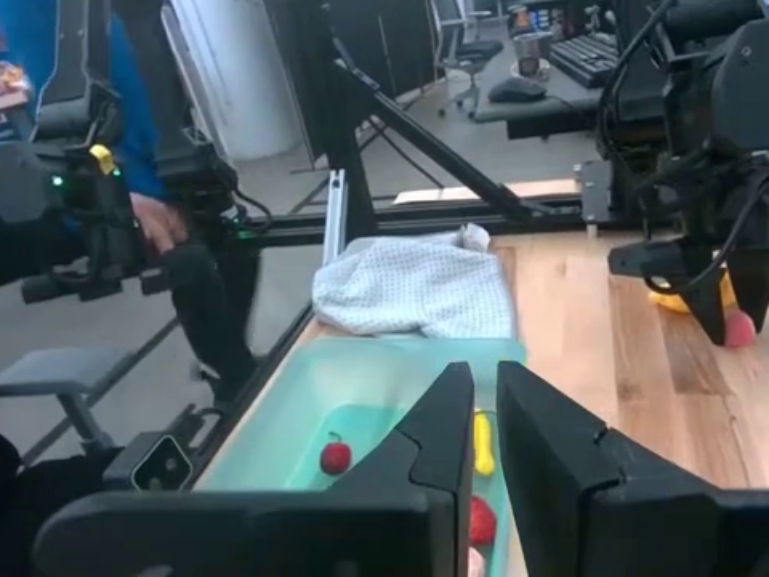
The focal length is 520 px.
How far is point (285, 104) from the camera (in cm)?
413.6
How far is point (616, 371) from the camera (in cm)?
43.5
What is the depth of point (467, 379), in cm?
9.6
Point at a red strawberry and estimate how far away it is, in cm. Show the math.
Location: (487, 528)
Edge pixels: (483, 499), (483, 544)
Apparent size = 544 − 499 = 45 px
Real size ≈ 2.7 cm
Depth = focal length × real size / apparent size = 520 × 2.7 / 45 = 31.2 cm
